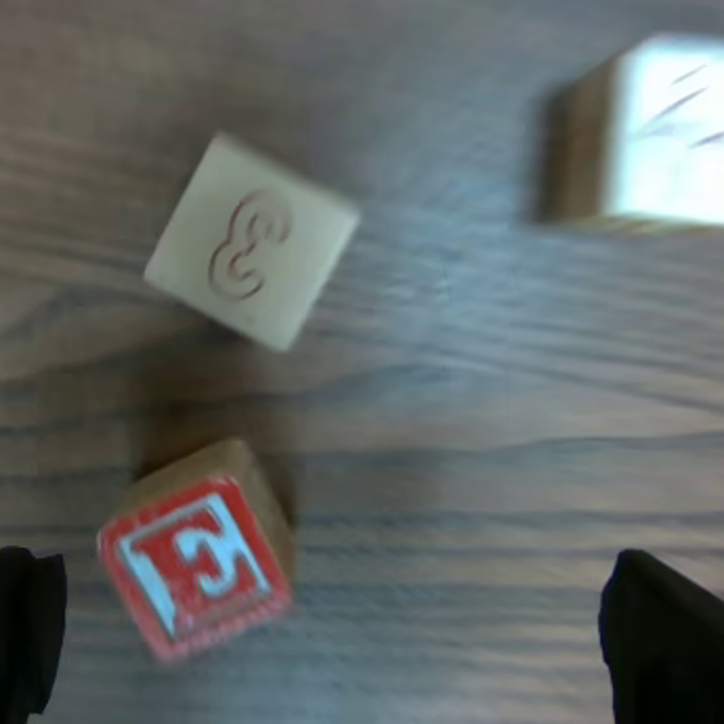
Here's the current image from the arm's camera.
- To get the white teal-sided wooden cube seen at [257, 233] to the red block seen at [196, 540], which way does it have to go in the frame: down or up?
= down
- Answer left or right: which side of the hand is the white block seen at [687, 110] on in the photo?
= right
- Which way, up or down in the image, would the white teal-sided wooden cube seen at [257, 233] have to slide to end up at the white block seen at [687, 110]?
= up
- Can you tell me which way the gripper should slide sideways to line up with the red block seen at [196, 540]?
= left
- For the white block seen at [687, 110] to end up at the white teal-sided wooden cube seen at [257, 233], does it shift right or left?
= left
